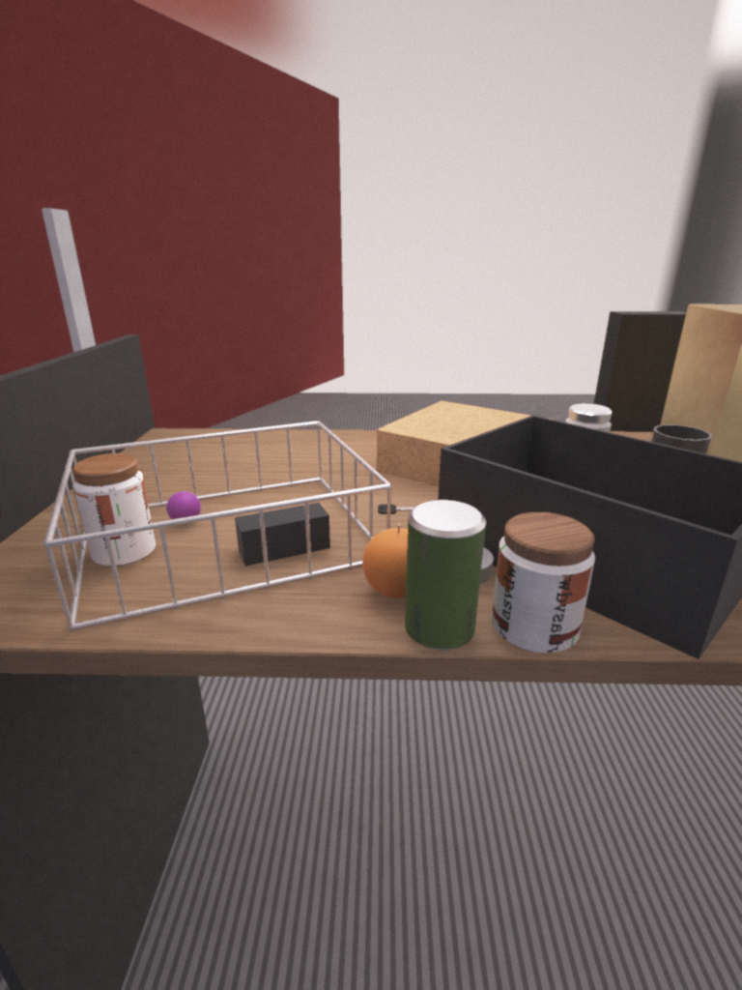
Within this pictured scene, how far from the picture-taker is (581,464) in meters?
0.705

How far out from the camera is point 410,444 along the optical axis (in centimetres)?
81.8

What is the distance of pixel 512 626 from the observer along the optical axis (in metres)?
0.473

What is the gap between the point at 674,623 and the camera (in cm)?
47.5

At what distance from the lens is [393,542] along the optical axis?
20.65 inches

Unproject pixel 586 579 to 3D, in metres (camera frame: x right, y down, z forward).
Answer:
(0.182, 0.071, 0.450)

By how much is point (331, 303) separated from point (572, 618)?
5.330 metres

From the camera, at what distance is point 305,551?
0.633 metres

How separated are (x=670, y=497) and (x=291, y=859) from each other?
1114 mm

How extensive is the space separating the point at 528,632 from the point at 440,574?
0.099m

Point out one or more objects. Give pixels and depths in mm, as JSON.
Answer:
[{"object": "ball", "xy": [183, 506], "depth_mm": 678}, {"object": "can", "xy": [443, 573], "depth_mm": 441}]

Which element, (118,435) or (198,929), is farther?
(198,929)

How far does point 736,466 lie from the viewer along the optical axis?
1.888 ft

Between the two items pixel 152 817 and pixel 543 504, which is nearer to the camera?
pixel 543 504

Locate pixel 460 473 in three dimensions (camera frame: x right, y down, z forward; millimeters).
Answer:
(102, -25, 606)

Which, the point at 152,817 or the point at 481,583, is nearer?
the point at 481,583

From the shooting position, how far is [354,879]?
114.9 cm

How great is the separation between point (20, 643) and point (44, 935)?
56.9cm
